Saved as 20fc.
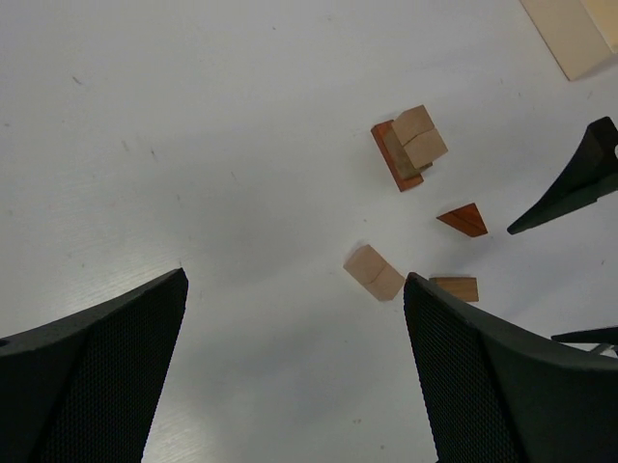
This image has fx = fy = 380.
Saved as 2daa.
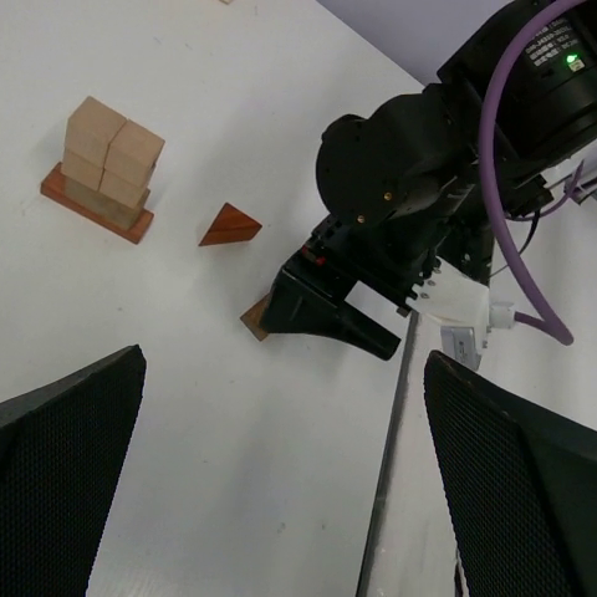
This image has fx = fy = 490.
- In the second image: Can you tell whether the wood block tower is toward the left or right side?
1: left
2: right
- 1: left
